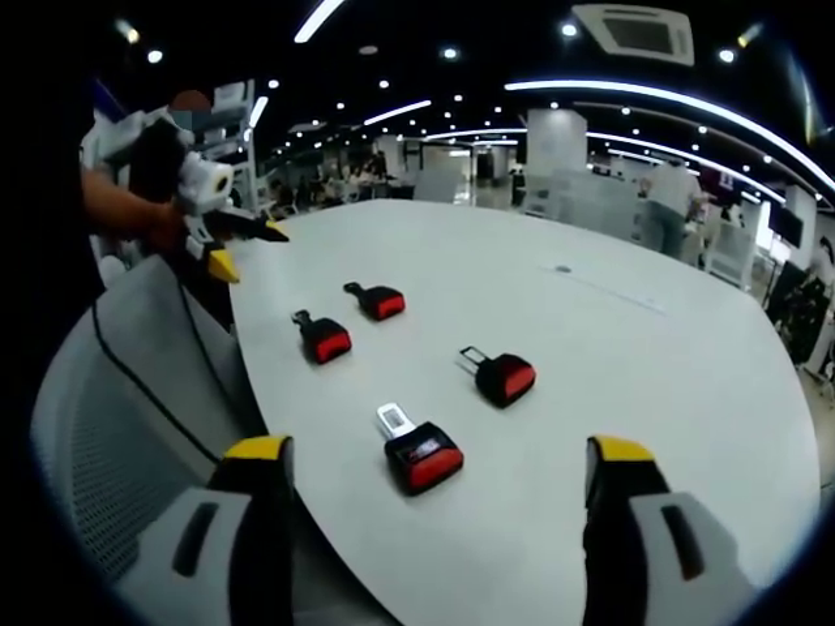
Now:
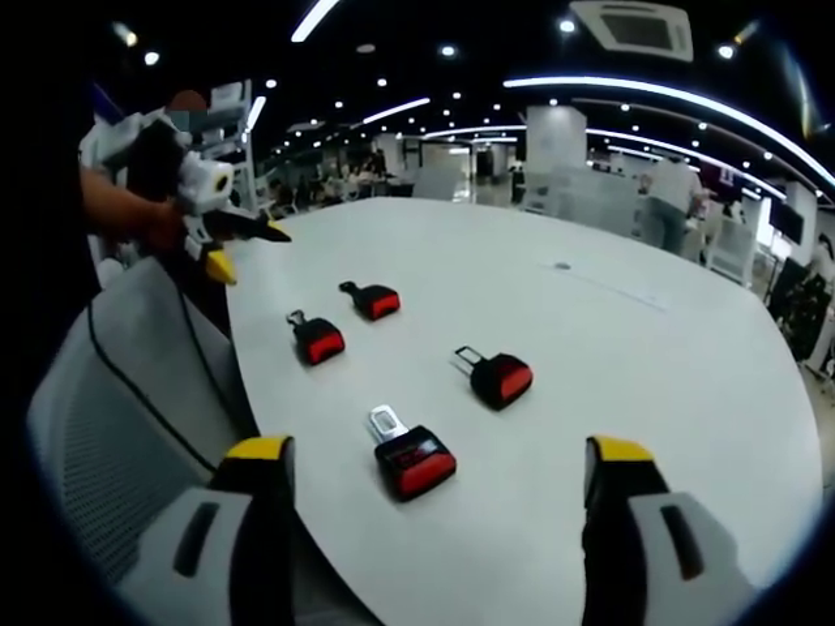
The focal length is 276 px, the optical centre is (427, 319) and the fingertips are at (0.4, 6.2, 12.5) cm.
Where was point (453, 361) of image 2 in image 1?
[458, 361]
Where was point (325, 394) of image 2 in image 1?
[332, 392]
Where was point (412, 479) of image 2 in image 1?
[421, 474]
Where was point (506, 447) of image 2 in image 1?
[510, 445]
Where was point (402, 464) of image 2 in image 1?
[411, 459]
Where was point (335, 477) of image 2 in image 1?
[345, 473]
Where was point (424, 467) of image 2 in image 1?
[433, 462]
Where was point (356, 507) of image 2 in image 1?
[366, 503]
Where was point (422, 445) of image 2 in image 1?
[429, 441]
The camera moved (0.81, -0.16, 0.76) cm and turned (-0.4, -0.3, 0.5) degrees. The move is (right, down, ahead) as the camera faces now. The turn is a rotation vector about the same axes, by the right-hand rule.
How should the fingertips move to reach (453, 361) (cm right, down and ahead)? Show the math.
In image 1: (458, 361)
Lens distortion: small
Corrected for the turn = (458, 361) rotated by (0.4, 0.3, -0.5) degrees = (460, 359)
Shift in x = 460 - 453 = 7 px, too small to triangulate
Depth: about 31.1 cm
Right of the camera = (x - centre x) * depth / focal length = (453 - 427) * 31.1 / 276 = 2.9 cm
Down from the camera = (y - centre y) * depth / focal length = (361 - 319) * 31.1 / 276 = 4.7 cm
Offset = (right, down, depth) - fingertips = (2.9, 4.7, 31.1) - (0.4, 6.2, 12.5) = (2.5, -1.5, 18.6) cm
Would closing now pinch that exact spot? no
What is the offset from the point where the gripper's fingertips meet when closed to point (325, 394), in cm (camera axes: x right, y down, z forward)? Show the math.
In image 1: (332, 392)
Lens distortion: small
Corrected for the turn = (332, 392) rotated by (0.4, 0.3, -0.5) degrees = (334, 391)
Shift in x = 334 - 325 = 9 px, too small to triangulate
Depth: about 27.3 cm
Right of the camera: about -10.9 cm
Down from the camera: about 8.0 cm
Offset = (right, down, depth) - fingertips = (-10.9, 8.0, 27.3) - (0.4, 6.2, 12.5) = (-11.3, 1.8, 14.8) cm
Would closing now pinch that exact spot? no
